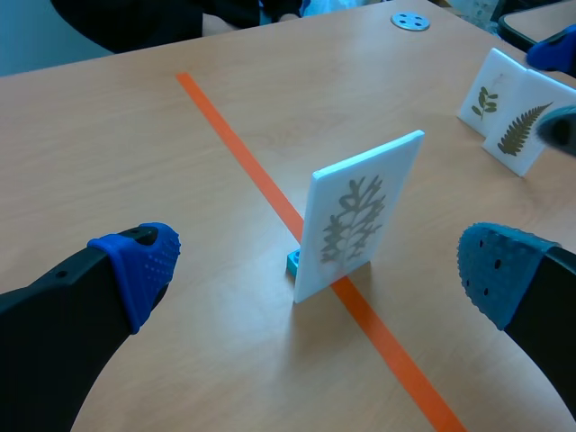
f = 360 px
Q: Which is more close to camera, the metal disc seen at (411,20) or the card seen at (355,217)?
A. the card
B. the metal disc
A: A
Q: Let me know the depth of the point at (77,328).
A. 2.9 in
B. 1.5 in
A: A
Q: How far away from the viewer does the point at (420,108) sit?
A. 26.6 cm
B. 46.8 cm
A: B
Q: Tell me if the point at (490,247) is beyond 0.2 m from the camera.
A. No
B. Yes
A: A
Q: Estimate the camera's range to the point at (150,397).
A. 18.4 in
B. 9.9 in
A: B
